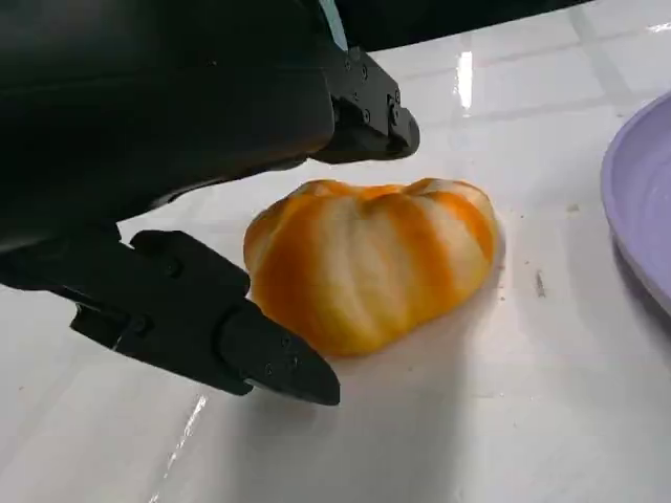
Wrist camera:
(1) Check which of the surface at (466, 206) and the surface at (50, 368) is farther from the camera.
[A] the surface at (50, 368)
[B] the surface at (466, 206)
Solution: A
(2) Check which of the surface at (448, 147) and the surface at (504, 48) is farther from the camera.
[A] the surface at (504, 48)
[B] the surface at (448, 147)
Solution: A
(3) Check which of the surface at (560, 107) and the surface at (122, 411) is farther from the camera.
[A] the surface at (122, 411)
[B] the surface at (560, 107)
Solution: B
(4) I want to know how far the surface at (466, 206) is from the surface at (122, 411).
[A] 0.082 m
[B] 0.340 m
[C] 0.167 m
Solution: C
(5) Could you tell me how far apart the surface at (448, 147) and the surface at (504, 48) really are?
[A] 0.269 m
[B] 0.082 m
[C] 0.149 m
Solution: C
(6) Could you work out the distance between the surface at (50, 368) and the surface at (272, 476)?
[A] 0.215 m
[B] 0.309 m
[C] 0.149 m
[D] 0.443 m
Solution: C
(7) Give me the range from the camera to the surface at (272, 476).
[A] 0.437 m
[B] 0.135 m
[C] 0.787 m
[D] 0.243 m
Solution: B
